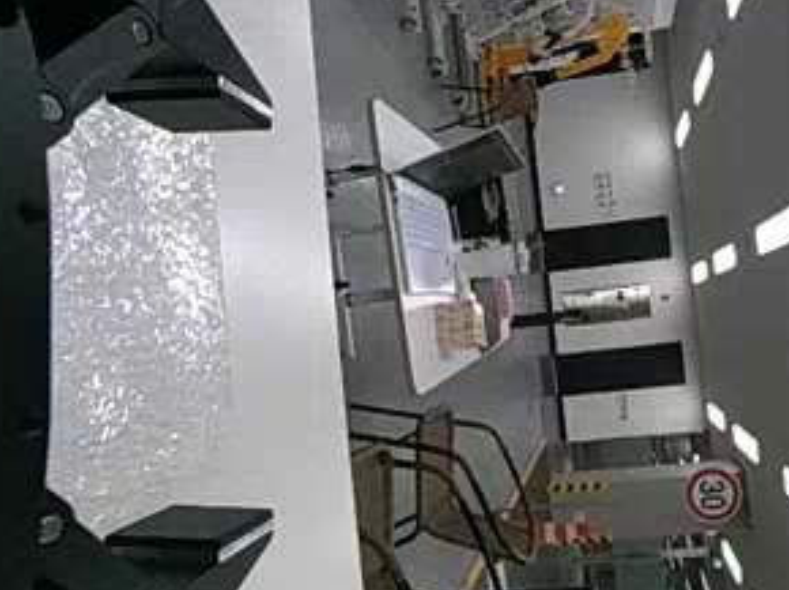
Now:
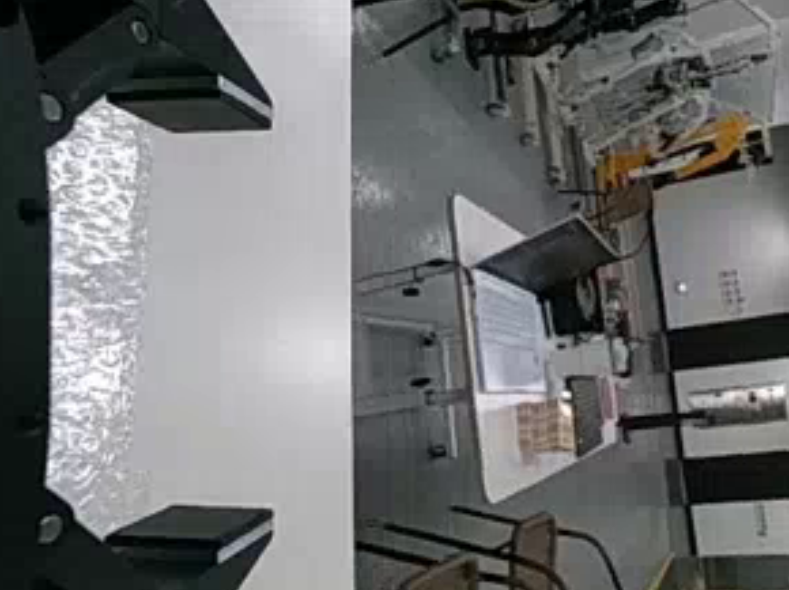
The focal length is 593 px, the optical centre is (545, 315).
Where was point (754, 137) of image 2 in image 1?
[636, 40]
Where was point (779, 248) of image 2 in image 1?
[651, 154]
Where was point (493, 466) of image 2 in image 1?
[418, 361]
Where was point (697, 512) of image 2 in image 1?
[567, 402]
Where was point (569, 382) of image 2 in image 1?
[473, 283]
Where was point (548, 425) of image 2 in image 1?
[463, 323]
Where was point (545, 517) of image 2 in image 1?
[443, 410]
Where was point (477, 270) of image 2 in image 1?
[398, 176]
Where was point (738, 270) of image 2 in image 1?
[612, 173]
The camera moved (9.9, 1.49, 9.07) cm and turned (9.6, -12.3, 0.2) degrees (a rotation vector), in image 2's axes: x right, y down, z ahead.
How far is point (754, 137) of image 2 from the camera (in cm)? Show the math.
In image 1: (636, 40)
Lens distortion: small
Corrected for the turn = (636, 40) rotated by (-9.6, 12.3, -0.2) degrees = (762, 141)
Disparity in x = 762 - 754 = 8 px, too small to triangulate
Depth ≈ 627.8 cm
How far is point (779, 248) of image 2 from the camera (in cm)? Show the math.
In image 1: (651, 154)
Lens distortion: small
Corrected for the turn = (651, 154) rotated by (-9.6, 12.3, -0.2) degrees = (784, 250)
Disparity in x = 784 - 779 = 5 px, too small to triangulate
Depth ≈ 882.0 cm
